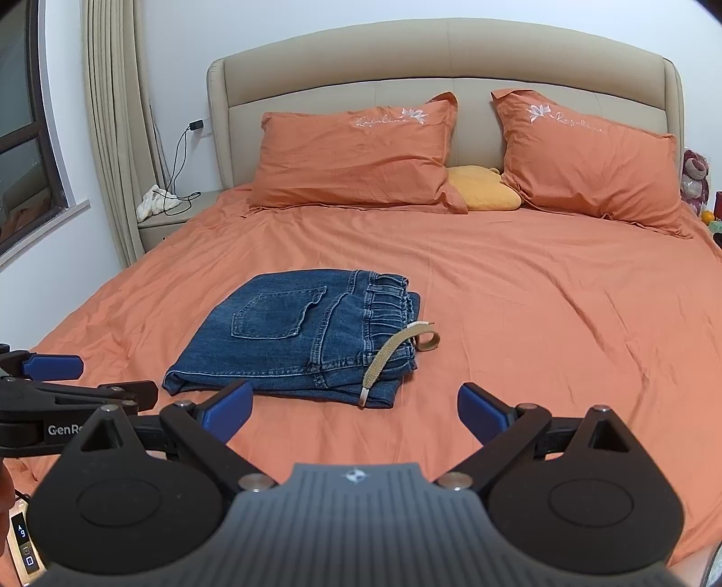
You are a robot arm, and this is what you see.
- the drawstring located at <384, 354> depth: 35.4 cm
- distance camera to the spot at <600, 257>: 57.1 cm
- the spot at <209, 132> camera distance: 127.2 cm
